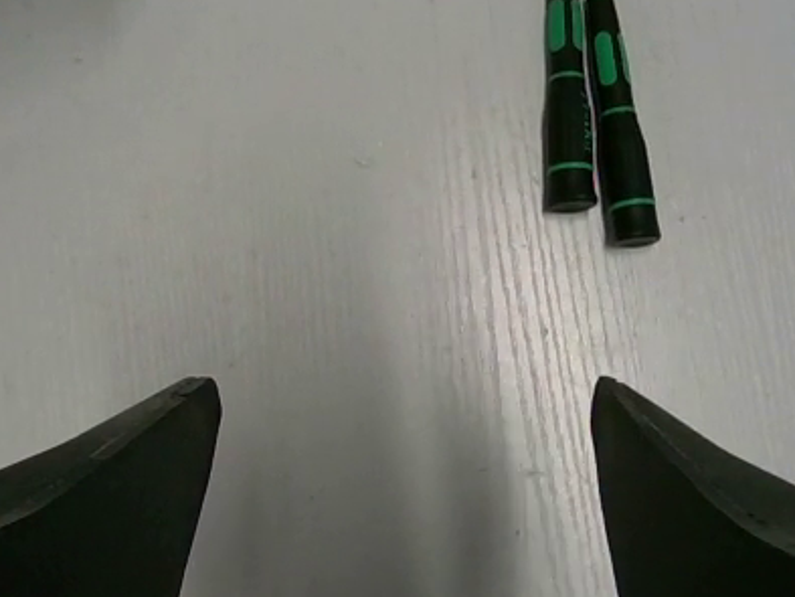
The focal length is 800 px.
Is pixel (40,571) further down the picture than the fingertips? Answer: yes
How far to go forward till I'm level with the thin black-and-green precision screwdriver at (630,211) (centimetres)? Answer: approx. 12.1 centimetres
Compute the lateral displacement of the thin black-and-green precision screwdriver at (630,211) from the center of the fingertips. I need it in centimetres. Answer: right 7.3 centimetres
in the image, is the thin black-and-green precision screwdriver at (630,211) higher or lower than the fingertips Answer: higher
